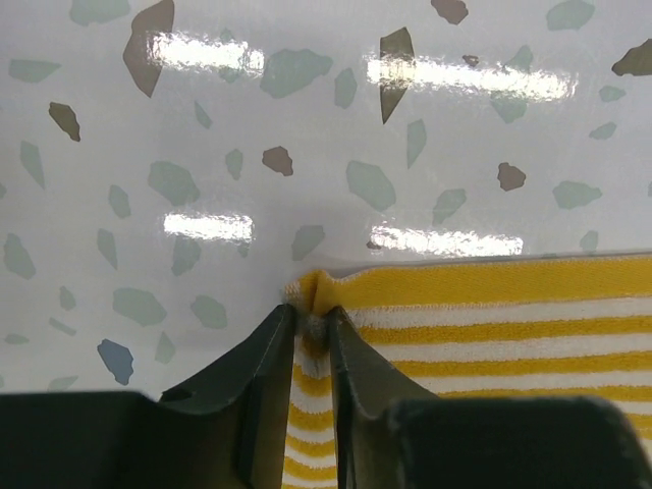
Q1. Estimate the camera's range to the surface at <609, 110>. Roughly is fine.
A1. 13 cm

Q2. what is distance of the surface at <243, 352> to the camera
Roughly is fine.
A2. 10 cm

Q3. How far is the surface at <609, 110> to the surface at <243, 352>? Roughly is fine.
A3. 14 cm

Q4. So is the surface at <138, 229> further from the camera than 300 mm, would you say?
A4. no

